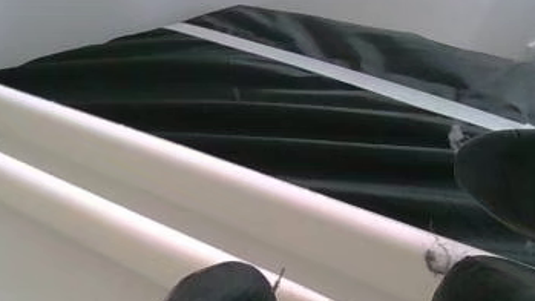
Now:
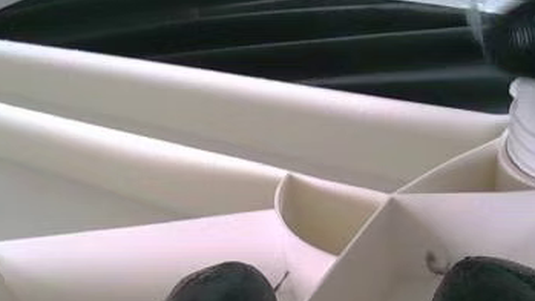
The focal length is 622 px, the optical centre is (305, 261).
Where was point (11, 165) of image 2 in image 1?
[39, 230]
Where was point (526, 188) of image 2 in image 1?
out of view
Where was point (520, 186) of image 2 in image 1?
out of view
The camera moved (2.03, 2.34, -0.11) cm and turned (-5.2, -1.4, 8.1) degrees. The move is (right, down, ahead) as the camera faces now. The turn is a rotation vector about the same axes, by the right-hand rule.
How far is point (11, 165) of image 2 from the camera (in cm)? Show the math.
Match in image 1: (39, 230)
Lens distortion: small
With the camera's turn undone = (39, 230) rotated by (5.2, 1.4, -8.1) degrees = (50, 211)
Disparity in y = 211 - 165 = 46 px
Pixels from centre = 211 - 261 = -50 px
Depth = (focal length × move down - pixels from centre × move ahead) / disparity = (622 × 2.34 - (-50) × (-0.11)) / 46 = (1455.48 - 5.5) / 46 = 1449.98 / 46 = 31.5 cm
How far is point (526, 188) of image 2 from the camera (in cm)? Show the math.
Match in image 1: out of view, so can't triangulate
Estimated depth ≈ 19.3 cm
